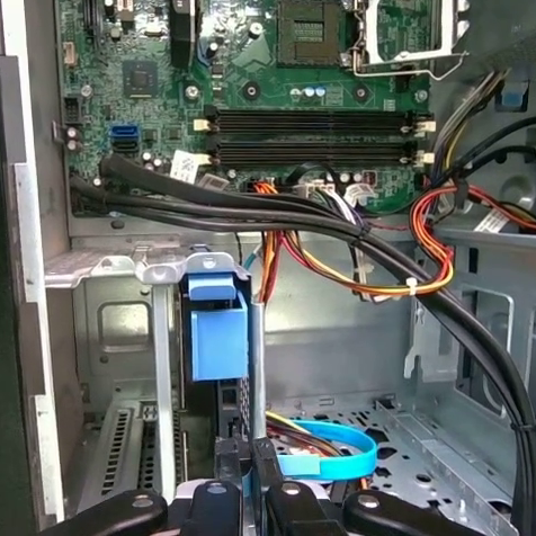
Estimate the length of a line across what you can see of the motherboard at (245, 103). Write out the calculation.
Physical size ≈ 24.2 cm
Opposite edges: (62, 103), (426, 103)
Size in the image = 426 - 62 = 364 px
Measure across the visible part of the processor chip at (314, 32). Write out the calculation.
Physical size ≈ 4.2 cm
Opposite edges: (277, 32), (340, 32)
Size in the image = 340 - 277 = 63 px
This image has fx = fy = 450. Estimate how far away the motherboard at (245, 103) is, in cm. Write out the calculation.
Depth = focal length * physical size / size in the image = 450 * 24.2 / 364 = 29.9 cm
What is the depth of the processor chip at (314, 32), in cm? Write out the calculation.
Depth = focal length * physical size / size in the image = 450 * 4.2 / 63 = 30.0 cm
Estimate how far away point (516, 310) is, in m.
0.238
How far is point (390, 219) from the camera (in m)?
0.319
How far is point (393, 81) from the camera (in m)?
0.301
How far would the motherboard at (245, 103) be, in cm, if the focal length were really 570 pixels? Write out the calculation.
Depth = focal length * physical size / size in the image = 570 * 24.2 / 364 = 37.9 cm
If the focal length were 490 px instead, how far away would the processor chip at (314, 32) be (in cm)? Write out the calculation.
Depth = focal length * physical size / size in the image = 490 * 4.2 / 63 = 32.7 cm
